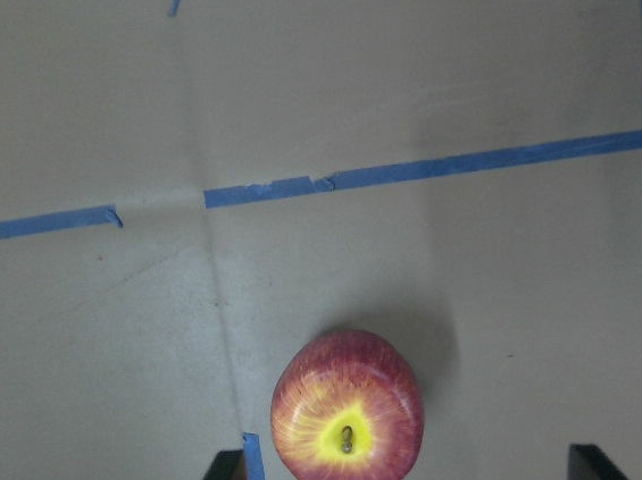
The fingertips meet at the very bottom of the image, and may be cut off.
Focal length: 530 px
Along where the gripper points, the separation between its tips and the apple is 7.9 cm.
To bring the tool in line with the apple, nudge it left.
